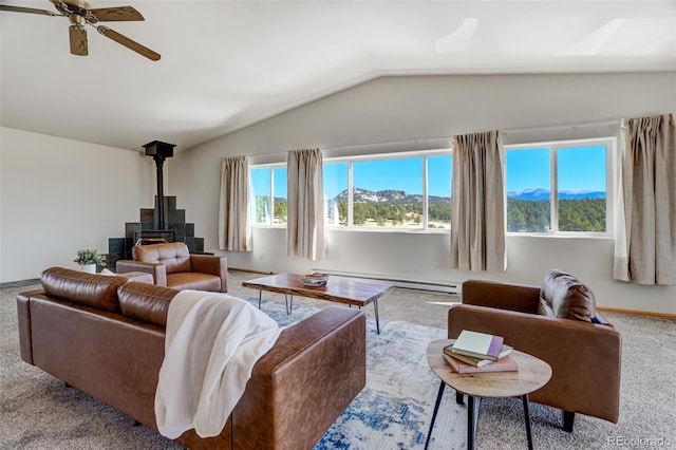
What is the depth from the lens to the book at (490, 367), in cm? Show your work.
Opposite edges: (447, 363), (518, 364)
Physical size across the line of sight ≈ 28.1 cm
Size in pixels = sqrt((518 - 447)^2 + (364 - 363)^2) = 71 px
Focal length ≈ 320 px
Depth = focal length * physical size / size in pixels = 320 * 28.1 / 71 = 126.6 cm
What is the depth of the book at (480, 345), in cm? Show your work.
Opposite edges: (454, 341), (501, 352)
Physical size across the line of sight ≈ 20.6 cm
Size in pixels = sqrt((501 - 454)^2 + (352 - 341)^2) = 48 px
Depth = focal length * physical size / size in pixels = 320 * 20.6 / 48 = 137.3 cm
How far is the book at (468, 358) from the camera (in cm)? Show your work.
Opposite edges: (443, 348), (486, 365)
Physical size across the line of sight ≈ 18.5 cm
Size in pixels = sqrt((486 - 443)^2 + (365 - 348)^2) = 46 px
Depth = focal length * physical size / size in pixels = 320 * 18.5 / 46 = 128.7 cm
